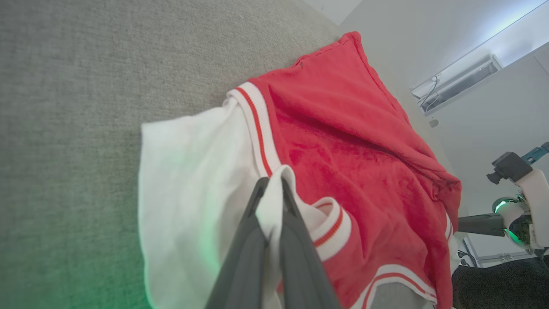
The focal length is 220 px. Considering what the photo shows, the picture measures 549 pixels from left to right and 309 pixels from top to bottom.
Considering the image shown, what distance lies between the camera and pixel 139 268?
0.244 ft

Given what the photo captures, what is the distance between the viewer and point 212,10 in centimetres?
14.0

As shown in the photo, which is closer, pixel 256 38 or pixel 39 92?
pixel 39 92

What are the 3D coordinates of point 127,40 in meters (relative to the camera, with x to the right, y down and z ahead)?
(-0.071, -0.055, 0.097)

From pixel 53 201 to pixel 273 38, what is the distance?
17.6cm

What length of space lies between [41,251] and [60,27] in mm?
89

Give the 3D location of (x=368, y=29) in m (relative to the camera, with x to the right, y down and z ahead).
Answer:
(0.330, -0.440, 0.719)

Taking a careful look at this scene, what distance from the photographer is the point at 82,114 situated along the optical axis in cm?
7.8

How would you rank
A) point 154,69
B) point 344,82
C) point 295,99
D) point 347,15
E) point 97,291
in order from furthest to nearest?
point 347,15 > point 344,82 > point 295,99 > point 154,69 > point 97,291

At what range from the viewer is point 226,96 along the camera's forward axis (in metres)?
0.12

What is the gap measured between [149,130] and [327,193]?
108mm

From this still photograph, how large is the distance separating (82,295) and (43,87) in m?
0.07

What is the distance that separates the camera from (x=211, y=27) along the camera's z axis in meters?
0.13

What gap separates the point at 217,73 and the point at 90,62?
2.34 inches

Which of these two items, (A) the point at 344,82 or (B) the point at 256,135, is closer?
(B) the point at 256,135

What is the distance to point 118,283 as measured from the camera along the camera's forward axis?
0.228ft

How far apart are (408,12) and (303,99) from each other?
0.86m

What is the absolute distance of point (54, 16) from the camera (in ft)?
0.27

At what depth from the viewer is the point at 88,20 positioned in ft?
0.30

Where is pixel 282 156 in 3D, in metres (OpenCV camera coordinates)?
(0.005, 0.001, 0.124)

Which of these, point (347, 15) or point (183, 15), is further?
point (347, 15)

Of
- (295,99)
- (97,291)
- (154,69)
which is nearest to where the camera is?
(97,291)

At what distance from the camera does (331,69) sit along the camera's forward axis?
0.21m
